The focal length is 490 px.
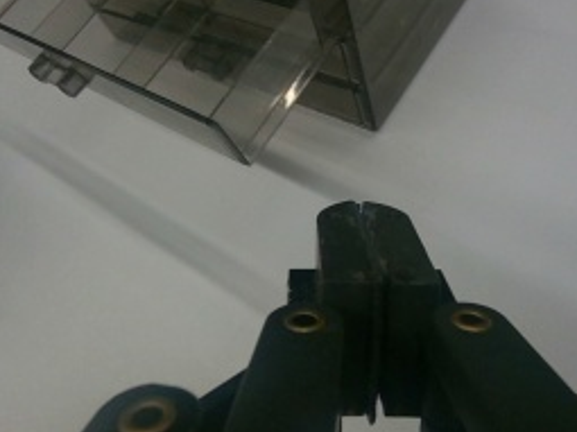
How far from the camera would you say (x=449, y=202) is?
23.9 cm

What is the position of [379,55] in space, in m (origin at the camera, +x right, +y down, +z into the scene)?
(0.044, -0.077, 0.234)

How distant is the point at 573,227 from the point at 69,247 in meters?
0.275

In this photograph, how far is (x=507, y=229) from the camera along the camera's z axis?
22.4 cm

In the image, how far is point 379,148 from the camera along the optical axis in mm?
267

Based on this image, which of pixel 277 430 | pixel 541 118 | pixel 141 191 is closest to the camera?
pixel 277 430

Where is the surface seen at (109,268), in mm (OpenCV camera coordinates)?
(-101, 30, 286)

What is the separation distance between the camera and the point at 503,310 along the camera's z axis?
20.8 cm

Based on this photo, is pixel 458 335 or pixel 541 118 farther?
pixel 541 118

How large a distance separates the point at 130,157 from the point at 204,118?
0.164 m

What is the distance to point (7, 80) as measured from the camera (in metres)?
0.409

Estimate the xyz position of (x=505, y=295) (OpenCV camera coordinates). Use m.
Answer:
(0.095, 0.035, 0.210)

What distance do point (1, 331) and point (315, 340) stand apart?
28.1cm

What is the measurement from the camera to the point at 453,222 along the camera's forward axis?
233mm

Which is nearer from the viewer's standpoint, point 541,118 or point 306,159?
point 541,118

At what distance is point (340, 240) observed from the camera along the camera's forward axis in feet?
0.300

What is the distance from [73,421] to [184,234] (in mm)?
108

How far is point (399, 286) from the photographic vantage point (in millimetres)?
76

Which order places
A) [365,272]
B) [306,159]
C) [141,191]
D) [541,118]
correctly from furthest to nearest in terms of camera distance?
[141,191], [306,159], [541,118], [365,272]

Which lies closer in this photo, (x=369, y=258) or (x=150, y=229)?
(x=369, y=258)

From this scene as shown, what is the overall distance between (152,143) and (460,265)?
207 mm

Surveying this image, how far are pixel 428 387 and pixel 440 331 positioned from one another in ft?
0.039

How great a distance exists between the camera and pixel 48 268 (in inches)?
11.81
